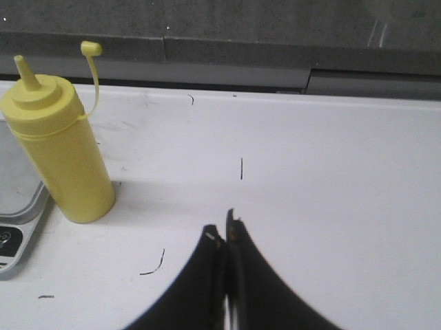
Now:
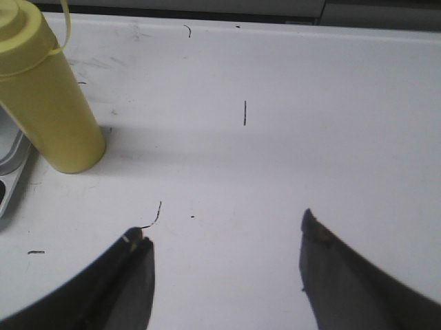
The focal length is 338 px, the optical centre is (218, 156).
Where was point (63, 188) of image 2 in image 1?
[75, 236]
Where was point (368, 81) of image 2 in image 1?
[351, 142]
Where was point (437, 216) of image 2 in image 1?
[419, 264]
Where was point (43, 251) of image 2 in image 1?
[52, 296]
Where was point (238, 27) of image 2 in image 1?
[234, 96]
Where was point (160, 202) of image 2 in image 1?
[164, 249]
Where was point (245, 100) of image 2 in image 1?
[241, 157]
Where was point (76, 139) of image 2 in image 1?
[91, 191]
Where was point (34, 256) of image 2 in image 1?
[44, 300]
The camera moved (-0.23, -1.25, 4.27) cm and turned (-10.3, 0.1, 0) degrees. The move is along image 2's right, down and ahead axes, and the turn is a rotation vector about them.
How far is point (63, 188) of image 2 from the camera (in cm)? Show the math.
Match in image 1: (75, 236)
Lens distortion: small
Without the rotation = (75, 236) rotated by (10.3, -0.1, 0) degrees = (78, 174)
Shift in x = 78 - 63 = 15 px
Pixels from centre = 78 - 218 = -140 px
Depth = (focal length * move right - pixels from centre * move ahead) / shift = (338 * (-0.23) - (-140) * 4.27) / 15 = (-77.74 - (-597.8)) / 15 = 520.06 / 15 = 34.7 cm
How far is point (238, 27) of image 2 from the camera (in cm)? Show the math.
Match in image 1: (234, 96)
Lens distortion: small
Without the rotation = (234, 96) rotated by (10.3, -0.1, 0) degrees = (234, 31)
Shift in x = 234 - 238 = -4 px, too small to triangulate
Estimated depth ≈ 49.9 cm
